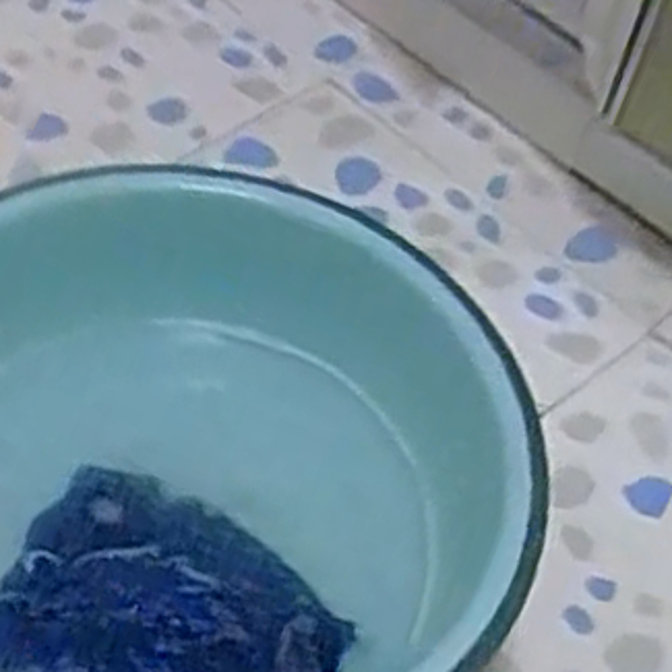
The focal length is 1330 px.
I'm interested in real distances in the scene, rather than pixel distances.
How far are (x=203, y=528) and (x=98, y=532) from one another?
5.3cm

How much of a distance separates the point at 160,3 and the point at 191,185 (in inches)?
12.44

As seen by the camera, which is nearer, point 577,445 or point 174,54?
point 577,445

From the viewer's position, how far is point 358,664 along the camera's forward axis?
2.035 feet

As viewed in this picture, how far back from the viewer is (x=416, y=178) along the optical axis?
90.9 centimetres

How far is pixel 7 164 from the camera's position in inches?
33.34

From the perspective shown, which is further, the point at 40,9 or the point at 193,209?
the point at 40,9

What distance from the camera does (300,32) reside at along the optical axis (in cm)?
94.7

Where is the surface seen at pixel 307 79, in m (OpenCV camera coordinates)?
(-0.021, -0.181, 0.950)

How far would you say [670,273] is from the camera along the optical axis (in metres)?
0.864

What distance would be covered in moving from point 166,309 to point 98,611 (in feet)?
0.586

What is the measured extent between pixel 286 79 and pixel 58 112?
0.169 meters

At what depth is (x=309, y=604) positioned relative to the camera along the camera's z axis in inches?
25.26

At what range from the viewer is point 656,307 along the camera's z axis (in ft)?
2.767

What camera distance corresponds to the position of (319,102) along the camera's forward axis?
3.102 ft

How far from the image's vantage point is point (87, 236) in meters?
0.708

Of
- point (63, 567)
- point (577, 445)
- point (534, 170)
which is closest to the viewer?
point (63, 567)

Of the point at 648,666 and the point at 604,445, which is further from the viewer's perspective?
the point at 604,445

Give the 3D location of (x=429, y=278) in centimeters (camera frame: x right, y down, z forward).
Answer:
(4.5, -2.8, 66.3)

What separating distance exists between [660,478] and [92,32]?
19.45 inches

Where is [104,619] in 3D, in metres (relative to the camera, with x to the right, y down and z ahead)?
(-0.111, 0.136, 0.626)

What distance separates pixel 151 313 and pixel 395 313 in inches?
5.50

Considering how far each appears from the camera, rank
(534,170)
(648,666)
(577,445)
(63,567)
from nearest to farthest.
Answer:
1. (63,567)
2. (648,666)
3. (577,445)
4. (534,170)
